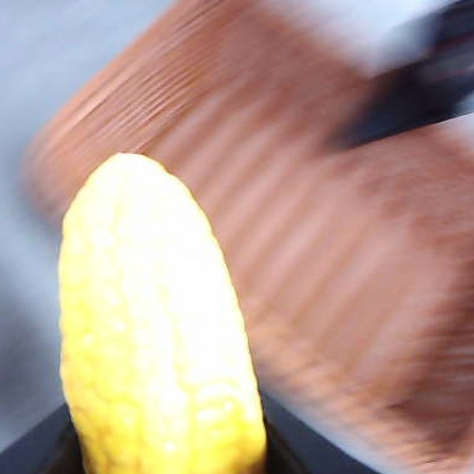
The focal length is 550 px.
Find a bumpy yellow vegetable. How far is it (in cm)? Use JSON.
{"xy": [158, 375], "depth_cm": 10.0}
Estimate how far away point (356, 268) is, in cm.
41.4
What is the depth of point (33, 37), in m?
0.516
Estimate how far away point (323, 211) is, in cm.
43.2
